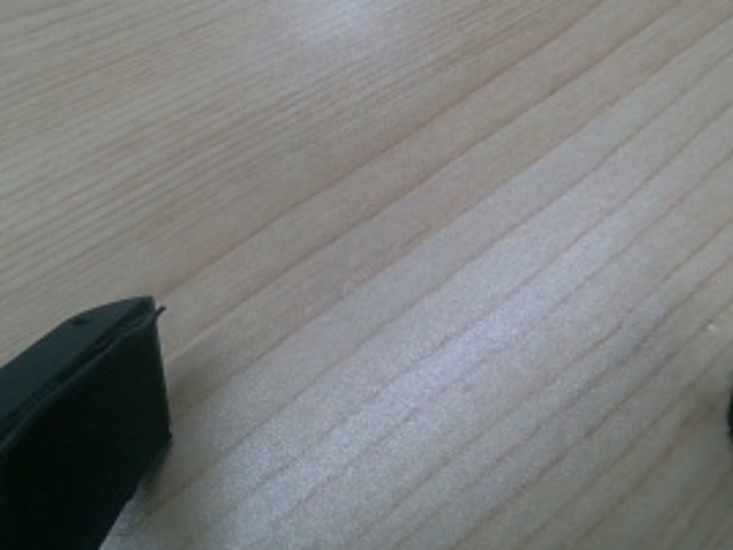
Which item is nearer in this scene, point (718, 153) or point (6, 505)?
point (6, 505)

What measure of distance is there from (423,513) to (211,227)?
6.5cm

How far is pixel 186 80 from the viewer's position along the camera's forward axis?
0.133 metres

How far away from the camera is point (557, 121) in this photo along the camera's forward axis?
125 millimetres

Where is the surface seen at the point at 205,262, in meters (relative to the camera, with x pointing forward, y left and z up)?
(0.112, 0.030, 0.002)

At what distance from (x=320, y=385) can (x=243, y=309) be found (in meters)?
0.020

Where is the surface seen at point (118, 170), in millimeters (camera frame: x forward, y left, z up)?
(122, 50, 21)

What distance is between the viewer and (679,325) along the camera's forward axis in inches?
4.05

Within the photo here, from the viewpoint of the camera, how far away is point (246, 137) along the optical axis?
12.5cm

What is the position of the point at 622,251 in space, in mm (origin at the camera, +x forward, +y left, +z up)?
(110, -48, 4)

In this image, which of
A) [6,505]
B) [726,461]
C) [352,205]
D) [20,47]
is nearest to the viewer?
[6,505]

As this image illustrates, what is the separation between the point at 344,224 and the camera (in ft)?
0.376

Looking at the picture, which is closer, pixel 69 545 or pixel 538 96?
pixel 69 545

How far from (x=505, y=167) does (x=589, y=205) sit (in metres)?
0.018

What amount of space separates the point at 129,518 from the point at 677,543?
3.30 inches

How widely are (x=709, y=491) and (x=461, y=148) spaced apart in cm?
7.6

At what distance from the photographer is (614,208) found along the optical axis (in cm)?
11.5

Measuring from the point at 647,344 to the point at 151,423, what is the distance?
81 mm

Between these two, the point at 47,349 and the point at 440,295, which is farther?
the point at 440,295

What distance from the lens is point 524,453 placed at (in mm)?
94

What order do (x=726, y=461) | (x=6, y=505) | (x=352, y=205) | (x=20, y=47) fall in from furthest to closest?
(x=20, y=47)
(x=352, y=205)
(x=726, y=461)
(x=6, y=505)

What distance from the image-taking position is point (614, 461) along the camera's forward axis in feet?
0.304

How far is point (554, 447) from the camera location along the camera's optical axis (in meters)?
0.094
